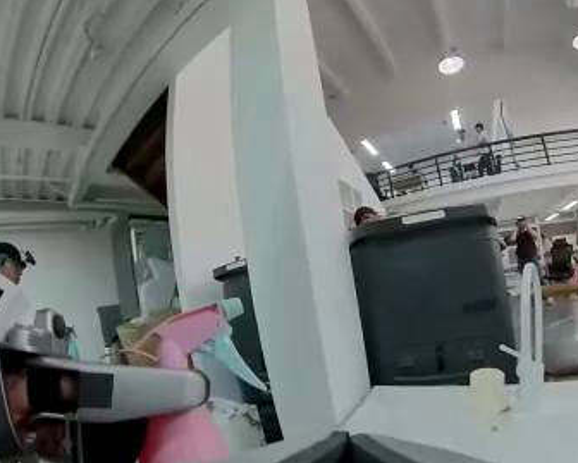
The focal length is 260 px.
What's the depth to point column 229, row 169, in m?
1.836 meters

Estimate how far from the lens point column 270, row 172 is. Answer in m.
0.731 meters

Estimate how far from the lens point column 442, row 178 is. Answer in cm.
570.2 centimeters

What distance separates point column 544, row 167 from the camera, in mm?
4168 millimeters

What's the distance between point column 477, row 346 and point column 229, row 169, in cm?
174.1 centimeters

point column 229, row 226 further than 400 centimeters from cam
no

